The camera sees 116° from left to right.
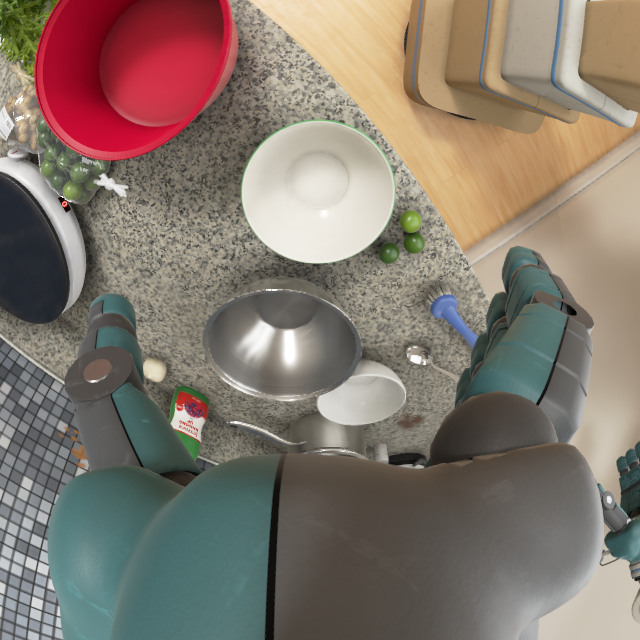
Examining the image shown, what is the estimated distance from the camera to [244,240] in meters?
0.384

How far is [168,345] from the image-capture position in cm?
50.7

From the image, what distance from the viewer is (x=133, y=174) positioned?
31.2 centimetres

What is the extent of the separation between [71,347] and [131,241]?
276mm

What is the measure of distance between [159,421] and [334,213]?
1.010 feet

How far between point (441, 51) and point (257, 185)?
0.874 meters

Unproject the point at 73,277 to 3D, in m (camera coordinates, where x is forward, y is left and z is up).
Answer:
(0.344, 0.345, 0.059)

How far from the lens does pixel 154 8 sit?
0.180 m

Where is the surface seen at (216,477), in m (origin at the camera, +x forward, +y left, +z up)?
(0.033, 0.012, -0.019)

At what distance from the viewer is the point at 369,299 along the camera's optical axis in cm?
45.1

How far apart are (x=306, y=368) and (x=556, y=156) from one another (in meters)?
1.455

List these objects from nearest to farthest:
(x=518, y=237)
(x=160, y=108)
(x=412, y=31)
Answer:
(x=160, y=108) < (x=412, y=31) < (x=518, y=237)

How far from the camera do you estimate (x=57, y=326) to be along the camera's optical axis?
1.486 feet

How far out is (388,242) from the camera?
1.257 ft

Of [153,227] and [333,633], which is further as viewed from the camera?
[153,227]

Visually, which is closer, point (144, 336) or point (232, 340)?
point (232, 340)

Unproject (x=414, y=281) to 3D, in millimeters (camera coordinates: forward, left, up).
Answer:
(431, -134, 55)

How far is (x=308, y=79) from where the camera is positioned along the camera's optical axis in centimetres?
25.8

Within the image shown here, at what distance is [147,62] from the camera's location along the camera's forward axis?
223 mm

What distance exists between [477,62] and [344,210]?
25.54 inches

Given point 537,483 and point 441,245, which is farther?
point 441,245

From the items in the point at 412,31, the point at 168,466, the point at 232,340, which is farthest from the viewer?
the point at 412,31

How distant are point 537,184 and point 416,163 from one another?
24.14 inches
